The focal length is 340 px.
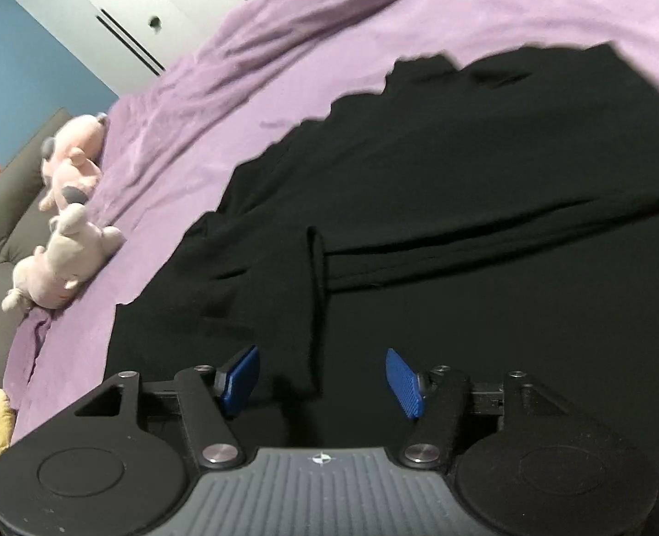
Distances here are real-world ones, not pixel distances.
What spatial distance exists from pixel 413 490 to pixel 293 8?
2.416ft

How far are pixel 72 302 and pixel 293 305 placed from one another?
0.724 metres

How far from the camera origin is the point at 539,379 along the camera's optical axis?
10.6 centimetres

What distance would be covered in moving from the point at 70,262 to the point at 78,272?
0.109 ft

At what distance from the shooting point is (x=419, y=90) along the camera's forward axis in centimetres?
23.8

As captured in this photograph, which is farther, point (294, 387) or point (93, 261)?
point (93, 261)

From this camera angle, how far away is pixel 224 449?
0.056 metres

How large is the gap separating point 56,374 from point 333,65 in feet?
2.365

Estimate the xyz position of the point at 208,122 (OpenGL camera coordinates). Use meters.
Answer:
(-0.246, 0.299, -0.631)

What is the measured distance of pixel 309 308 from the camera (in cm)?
18.2

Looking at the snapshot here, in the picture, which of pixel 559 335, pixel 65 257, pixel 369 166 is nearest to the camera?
pixel 559 335

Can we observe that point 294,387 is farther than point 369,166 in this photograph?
No

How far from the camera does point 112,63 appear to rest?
5.369 feet

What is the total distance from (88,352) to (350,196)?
445 millimetres

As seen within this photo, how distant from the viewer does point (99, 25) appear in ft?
4.550

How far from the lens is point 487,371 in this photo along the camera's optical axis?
0.394 ft

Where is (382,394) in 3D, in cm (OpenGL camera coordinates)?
(2.3, -5.4, -14.1)

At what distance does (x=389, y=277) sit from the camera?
0.564 ft

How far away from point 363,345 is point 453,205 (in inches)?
3.37

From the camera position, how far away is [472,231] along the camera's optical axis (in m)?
0.158

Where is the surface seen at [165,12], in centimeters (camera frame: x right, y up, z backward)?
(-94.3, 149.9, -141.8)

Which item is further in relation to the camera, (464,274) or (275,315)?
(275,315)

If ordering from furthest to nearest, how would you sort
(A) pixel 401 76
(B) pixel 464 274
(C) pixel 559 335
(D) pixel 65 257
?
(D) pixel 65 257, (A) pixel 401 76, (B) pixel 464 274, (C) pixel 559 335
